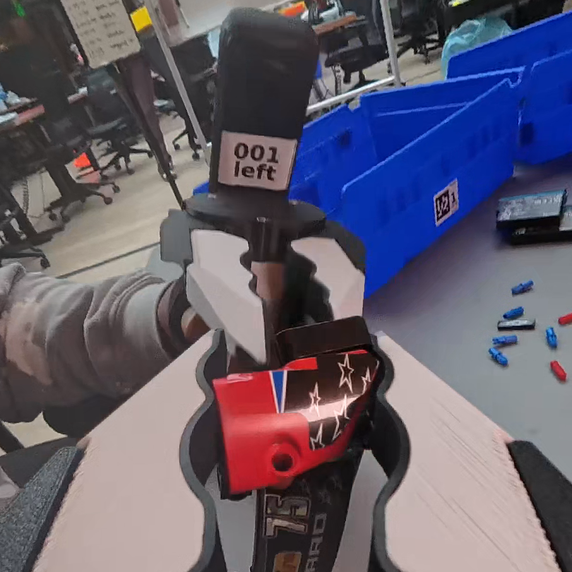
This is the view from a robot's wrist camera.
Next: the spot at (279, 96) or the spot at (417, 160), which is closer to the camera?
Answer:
spot at (279, 96)
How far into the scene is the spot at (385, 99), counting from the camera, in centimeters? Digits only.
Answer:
67.1
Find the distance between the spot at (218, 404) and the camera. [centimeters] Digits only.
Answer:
10.4
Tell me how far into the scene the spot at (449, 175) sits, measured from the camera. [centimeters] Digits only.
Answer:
49.3
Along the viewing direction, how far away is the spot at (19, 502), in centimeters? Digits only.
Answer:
7.6
